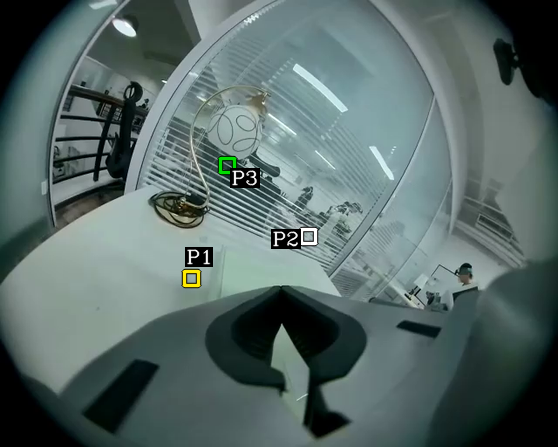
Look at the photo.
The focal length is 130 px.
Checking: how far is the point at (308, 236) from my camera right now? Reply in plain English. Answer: The point at (308, 236) sits about 61.3 cm away.
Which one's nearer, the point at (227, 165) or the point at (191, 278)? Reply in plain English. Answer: The closer one is the point at (191, 278).
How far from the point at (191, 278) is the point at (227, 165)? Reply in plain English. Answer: Looks like 35.7 cm.
